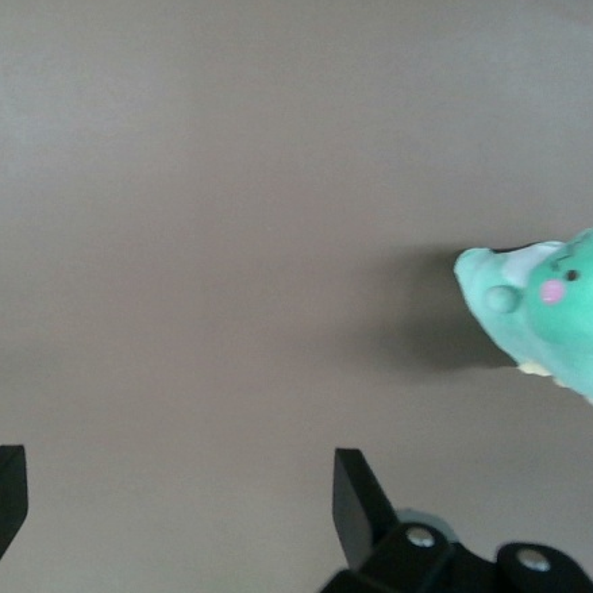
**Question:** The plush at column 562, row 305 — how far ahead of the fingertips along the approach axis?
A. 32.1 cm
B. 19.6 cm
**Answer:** B

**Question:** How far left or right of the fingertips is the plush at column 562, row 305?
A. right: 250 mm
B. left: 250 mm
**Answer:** A

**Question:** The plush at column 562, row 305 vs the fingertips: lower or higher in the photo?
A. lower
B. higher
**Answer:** B

